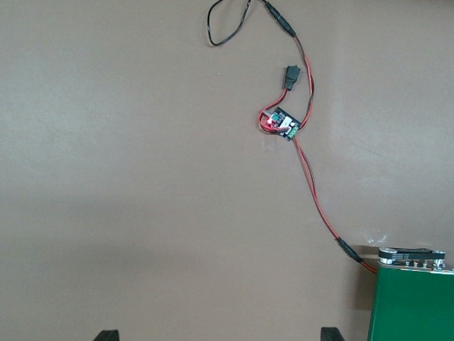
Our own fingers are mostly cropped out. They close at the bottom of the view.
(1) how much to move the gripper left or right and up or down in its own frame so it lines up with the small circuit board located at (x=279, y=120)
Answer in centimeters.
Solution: Right by 6.7 centimeters, up by 17.0 centimeters
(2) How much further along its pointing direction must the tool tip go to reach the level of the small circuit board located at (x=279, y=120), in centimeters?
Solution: 40.6 centimeters
